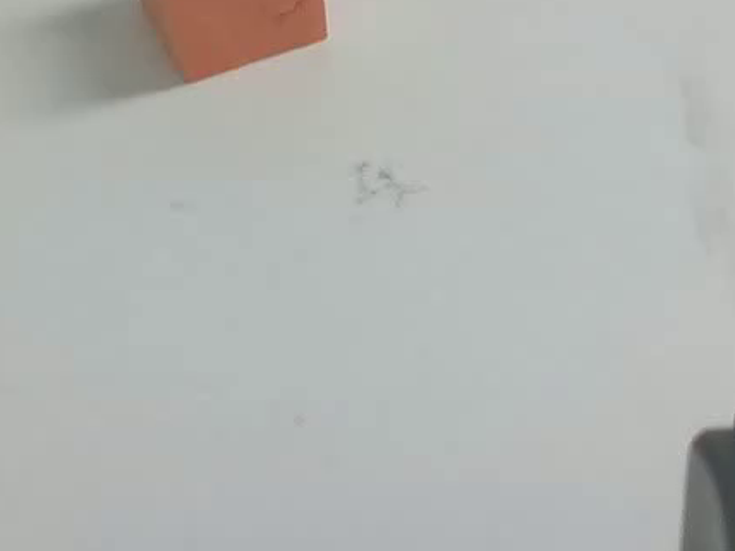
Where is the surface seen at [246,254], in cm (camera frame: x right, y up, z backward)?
(-2.4, 0.4, -30.5)

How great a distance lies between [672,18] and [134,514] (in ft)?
0.545

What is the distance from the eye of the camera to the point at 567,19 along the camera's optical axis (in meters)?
0.348

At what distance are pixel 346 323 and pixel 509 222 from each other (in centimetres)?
4.0

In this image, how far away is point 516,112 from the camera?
328 mm

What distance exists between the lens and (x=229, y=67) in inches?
13.51

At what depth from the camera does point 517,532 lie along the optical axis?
25.9 cm

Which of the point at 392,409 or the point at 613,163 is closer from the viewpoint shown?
the point at 392,409

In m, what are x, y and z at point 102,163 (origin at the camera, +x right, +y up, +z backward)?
(-0.056, 0.023, -0.325)

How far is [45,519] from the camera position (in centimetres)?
26.6

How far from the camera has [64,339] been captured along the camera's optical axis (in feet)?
0.961

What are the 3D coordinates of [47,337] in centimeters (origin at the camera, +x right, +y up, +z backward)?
(-6.0, -1.2, -29.3)

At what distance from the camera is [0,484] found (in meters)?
0.271

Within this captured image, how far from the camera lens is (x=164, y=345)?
0.290m

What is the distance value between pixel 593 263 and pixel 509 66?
6.1 cm

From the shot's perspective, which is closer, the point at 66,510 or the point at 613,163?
the point at 66,510

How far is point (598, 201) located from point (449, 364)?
5.1 cm

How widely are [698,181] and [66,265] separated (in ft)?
0.414

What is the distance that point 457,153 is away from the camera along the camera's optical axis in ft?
1.053

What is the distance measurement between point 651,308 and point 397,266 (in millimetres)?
48
